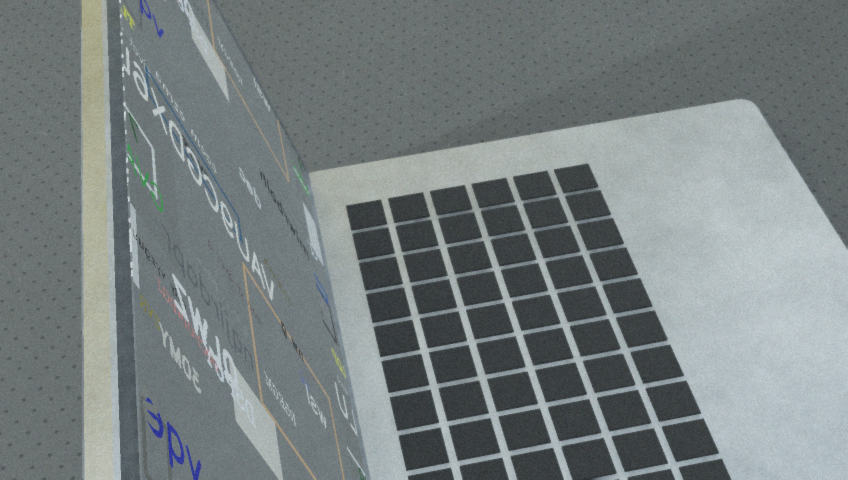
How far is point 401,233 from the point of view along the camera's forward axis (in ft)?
1.884

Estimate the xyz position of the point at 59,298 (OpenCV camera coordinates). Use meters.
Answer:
(-0.158, 0.025, 0.577)

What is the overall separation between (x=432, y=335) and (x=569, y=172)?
114mm

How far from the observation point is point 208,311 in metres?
0.352

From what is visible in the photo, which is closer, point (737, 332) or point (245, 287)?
point (245, 287)

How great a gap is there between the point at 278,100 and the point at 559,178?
0.527 ft

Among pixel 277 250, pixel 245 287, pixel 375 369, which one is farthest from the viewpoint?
pixel 375 369

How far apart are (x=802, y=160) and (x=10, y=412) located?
0.364 meters

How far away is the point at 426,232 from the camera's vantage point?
57.4 centimetres

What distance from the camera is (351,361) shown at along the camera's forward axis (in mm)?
523

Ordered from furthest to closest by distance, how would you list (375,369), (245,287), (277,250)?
1. (375,369)
2. (277,250)
3. (245,287)

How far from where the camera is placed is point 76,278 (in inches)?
23.04

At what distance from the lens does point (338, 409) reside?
1.539ft

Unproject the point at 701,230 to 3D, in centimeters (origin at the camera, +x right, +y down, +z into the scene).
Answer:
(11.8, -0.4, 56.5)

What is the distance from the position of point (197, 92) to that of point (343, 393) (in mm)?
124

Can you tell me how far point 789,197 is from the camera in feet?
1.893

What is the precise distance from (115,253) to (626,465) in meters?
0.242

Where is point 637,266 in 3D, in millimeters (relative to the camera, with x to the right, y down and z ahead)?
(88, 11, 552)

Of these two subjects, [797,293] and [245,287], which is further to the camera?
[797,293]

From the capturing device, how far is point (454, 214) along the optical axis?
58.3cm

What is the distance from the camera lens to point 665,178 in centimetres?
59.1

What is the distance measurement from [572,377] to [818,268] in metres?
0.118

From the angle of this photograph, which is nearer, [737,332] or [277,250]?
[277,250]
